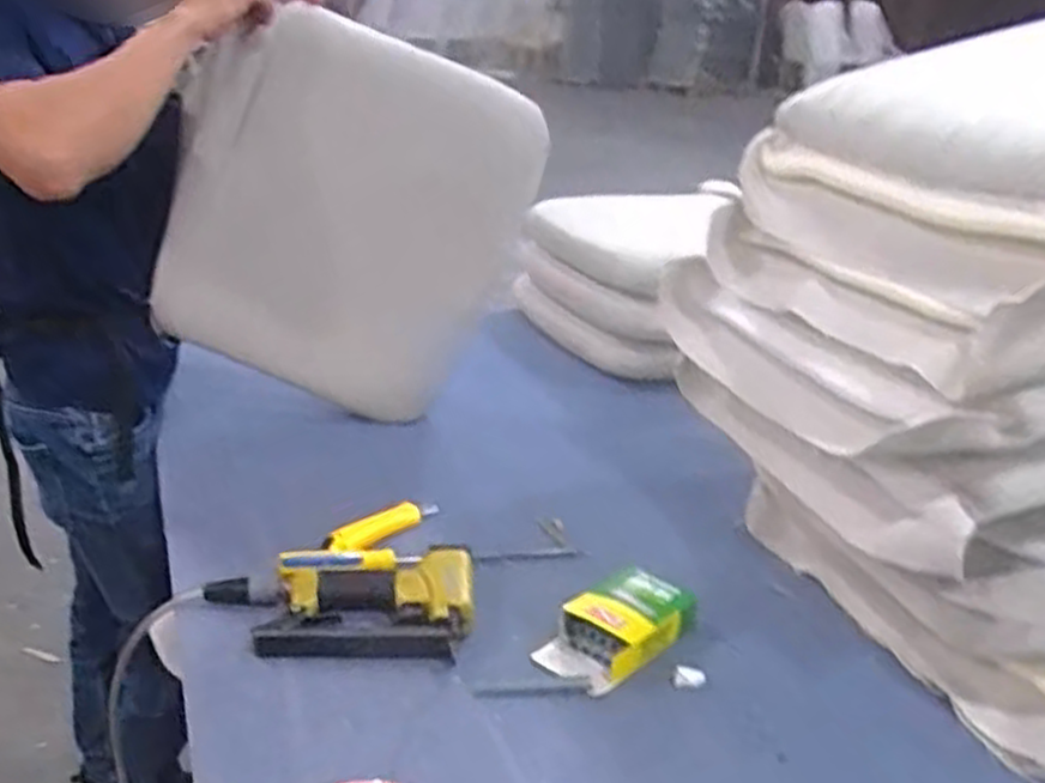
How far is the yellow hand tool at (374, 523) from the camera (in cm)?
100.9
